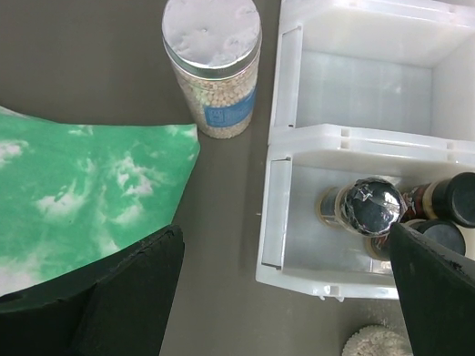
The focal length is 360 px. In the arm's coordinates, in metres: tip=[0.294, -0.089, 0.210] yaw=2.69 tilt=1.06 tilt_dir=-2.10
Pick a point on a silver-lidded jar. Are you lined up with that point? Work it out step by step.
Silver-lidded jar: at (211, 23)
Spot straight below the gripper: (260, 242)
Gap right in the image ≈ -0.037 m
Gap up in the image ≈ 0.120 m
Image right, in the arm's axes = (cos(yaw), sin(yaw)) = (cos(2.69), sin(2.69)) = (-0.900, 0.436)
Image up, in the arm's axes = (-sin(yaw), cos(yaw)) = (-0.436, -0.900)
Move = gap right × image right + gap up × image up = -0.037 × (-0.900, 0.436) + 0.120 × (-0.436, -0.900) = (-0.019, -0.124) m
Goal = tip + move = (0.294, -0.089) + (-0.019, -0.124) = (0.275, -0.213) m
Length of the move = √((-0.019)² + (-0.124)²) = 0.125 m
Lined up (within 0.02 m)? 0.125 ≥ 0.02, so no
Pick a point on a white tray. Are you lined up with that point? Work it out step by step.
White tray: at (409, 68)
Spot straight below the gripper: (260, 242)
Gap right in the image ≈ 0.158 m
Gap up in the image ≈ 0.183 m
Image right, in the arm's axes = (cos(yaw), sin(yaw)) = (cos(2.69), sin(2.69)) = (-0.900, 0.436)
Image up, in the arm's axes = (-sin(yaw), cos(yaw)) = (-0.436, -0.900)
Move = gap right × image right + gap up × image up = 0.158 × (-0.900, 0.436) + 0.183 × (-0.436, -0.900) = (-0.222, -0.096) m
Goal = tip + move = (0.294, -0.089) + (-0.222, -0.096) = (0.072, -0.185) m
Length of the move = √((-0.222)² + (-0.096)²) = 0.242 m
Lined up (within 0.02 m)? 0.242 ≥ 0.02, so no
